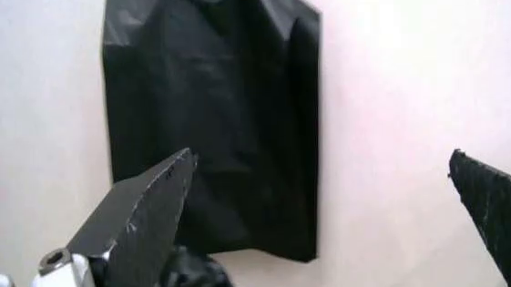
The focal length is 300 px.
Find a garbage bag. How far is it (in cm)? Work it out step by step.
Position in the image: (209, 76)
Opposite edges: (106, 94), (317, 97)
Span in the image = √((317 - 106)² + (97 - 94)²) = 211 px
Physical span ≈ 29.7 cm
Depth = focal length · physical span / span in the image = 300 · 29.7 / 211 = 42.2 cm
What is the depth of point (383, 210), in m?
0.49
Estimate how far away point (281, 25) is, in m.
0.40
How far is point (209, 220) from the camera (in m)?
0.47
